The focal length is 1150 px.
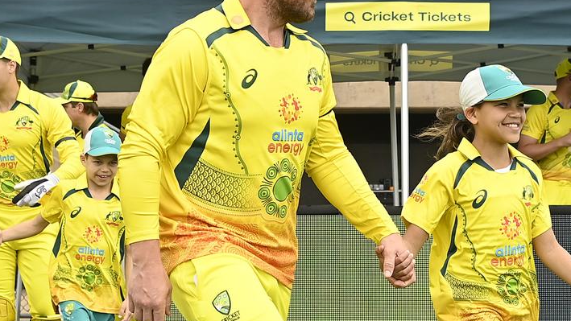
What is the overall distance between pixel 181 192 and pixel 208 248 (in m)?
0.23

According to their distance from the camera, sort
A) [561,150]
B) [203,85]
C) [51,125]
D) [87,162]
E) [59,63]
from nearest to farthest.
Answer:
1. [203,85]
2. [87,162]
3. [51,125]
4. [561,150]
5. [59,63]

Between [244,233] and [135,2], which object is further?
[135,2]

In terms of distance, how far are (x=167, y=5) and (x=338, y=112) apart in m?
12.0

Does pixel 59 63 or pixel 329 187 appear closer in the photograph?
pixel 329 187

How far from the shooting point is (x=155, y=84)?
12.6ft

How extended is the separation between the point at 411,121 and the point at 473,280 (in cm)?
1615

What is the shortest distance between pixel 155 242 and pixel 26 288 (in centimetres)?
426

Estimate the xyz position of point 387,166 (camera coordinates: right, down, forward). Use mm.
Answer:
(1838, 103, 20905)

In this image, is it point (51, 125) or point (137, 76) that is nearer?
point (51, 125)

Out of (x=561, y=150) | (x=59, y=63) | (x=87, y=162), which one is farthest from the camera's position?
(x=59, y=63)

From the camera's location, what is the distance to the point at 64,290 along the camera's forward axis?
6.49 metres

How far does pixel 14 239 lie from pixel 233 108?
3171mm

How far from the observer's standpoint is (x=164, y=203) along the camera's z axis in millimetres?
3980

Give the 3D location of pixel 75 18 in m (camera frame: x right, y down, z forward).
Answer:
(-1.58, -1.07, 8.61)

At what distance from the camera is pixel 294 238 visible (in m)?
4.10

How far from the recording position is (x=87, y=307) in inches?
254

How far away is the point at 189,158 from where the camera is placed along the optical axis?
3.95 meters

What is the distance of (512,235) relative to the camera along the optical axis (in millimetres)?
5027

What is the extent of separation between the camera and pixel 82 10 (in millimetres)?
8605

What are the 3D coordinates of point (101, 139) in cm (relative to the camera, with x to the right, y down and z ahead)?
(-107, -12, 663)

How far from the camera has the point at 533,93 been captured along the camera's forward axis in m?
5.12

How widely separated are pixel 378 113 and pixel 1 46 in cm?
1348
